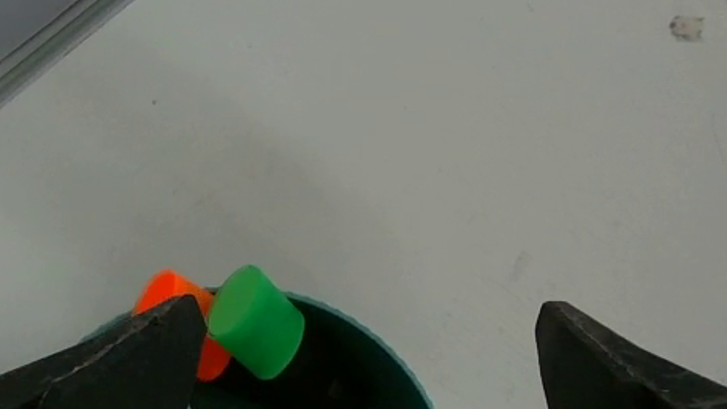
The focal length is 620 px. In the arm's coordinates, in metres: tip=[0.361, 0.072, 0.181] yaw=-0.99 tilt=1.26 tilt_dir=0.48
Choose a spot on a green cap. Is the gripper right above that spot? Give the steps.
Green cap: at (254, 321)
Where the gripper would land: (312, 363)
Gap right in the picture ≈ -0.023 m
Gap up in the picture ≈ 0.008 m
Picture right, in the arm's axes = (cos(yaw), sin(yaw)) = (cos(-0.99), sin(-0.99)) = (0.549, -0.836)
Picture up, in the arm's axes = (-sin(yaw), cos(yaw)) = (0.836, 0.549)
Move = gap right * picture right + gap up * picture up = -0.023 * (0.549, -0.836) + 0.008 * (0.836, 0.549) = (-0.006, 0.024) m
Target = tip + move = (0.361, 0.072) + (-0.006, 0.024) = (0.355, 0.096) m
Length of the move = sqrt((-0.006)^2 + 0.024^2) = 0.025 m
Lined up (within 0.02 m)? 0.025 >= 0.02, so no
